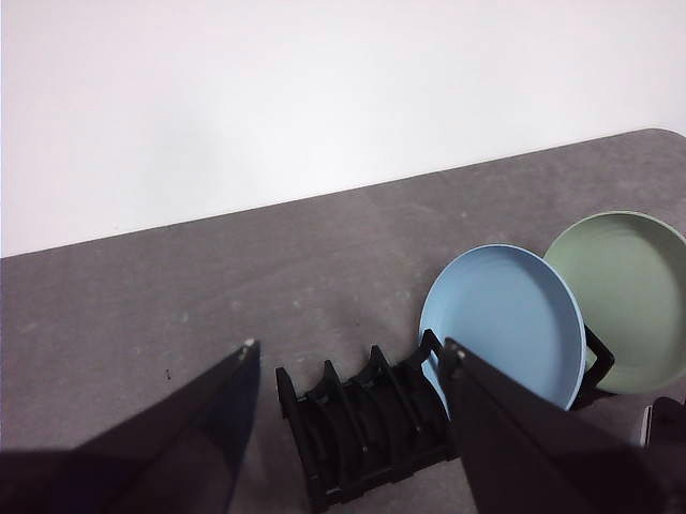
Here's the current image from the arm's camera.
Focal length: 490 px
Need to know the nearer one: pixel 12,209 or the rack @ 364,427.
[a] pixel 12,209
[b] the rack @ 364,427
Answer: b
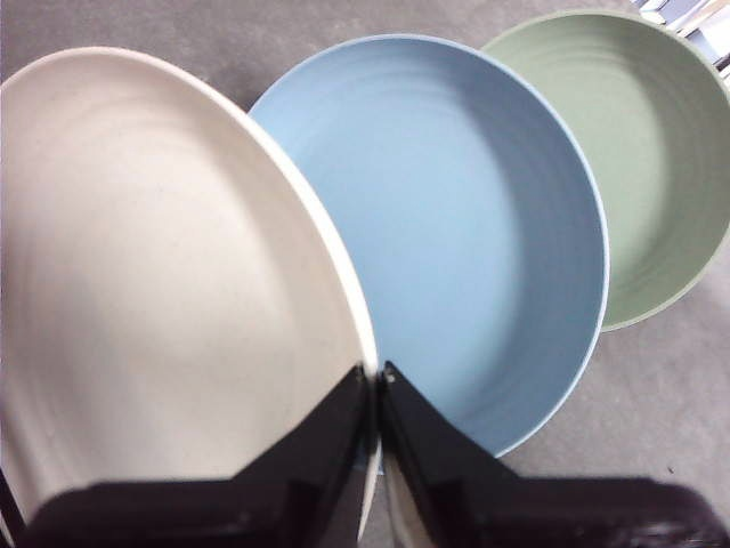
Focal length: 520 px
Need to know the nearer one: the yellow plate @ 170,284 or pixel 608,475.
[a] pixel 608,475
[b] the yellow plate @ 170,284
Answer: b
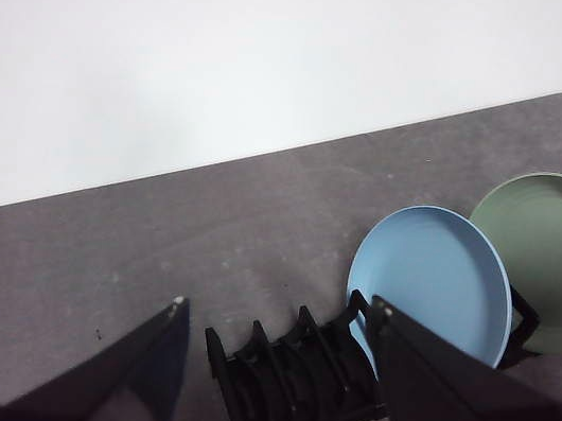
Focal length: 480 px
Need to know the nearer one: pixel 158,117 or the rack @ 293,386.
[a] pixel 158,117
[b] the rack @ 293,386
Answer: b
